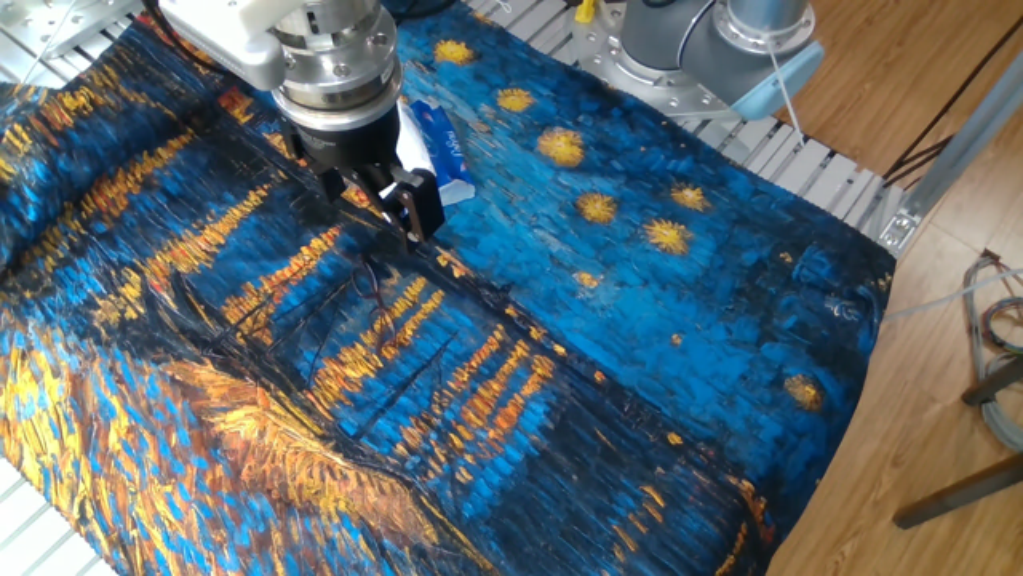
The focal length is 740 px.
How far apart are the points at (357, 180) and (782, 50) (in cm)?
52.7
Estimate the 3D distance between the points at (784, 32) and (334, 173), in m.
0.514
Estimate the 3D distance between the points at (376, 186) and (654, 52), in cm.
54.7
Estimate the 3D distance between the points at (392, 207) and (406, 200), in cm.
3.5
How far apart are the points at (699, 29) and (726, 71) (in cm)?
6.4
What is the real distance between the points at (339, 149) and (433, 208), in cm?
9.2
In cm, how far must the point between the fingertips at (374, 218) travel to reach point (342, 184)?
4.4
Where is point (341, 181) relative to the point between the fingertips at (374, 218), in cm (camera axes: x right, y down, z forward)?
-3.1, -3.3, 0.5
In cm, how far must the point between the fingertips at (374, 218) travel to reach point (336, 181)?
4.6
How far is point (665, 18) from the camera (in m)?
0.915
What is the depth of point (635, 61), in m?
1.000
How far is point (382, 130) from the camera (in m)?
0.520
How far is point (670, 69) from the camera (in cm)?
98.9
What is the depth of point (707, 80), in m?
0.914
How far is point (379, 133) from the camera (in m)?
0.519
